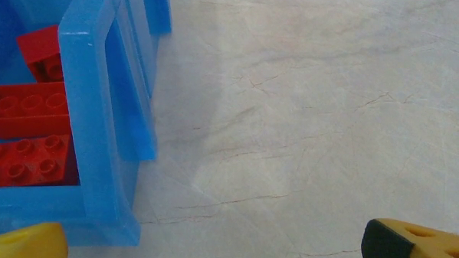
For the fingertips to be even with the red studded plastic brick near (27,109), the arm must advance 11 cm.
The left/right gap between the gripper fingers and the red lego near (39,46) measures 13 cm left.
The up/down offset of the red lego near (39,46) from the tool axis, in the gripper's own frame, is 3 cm up.
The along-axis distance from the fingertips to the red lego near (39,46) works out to 15 cm.
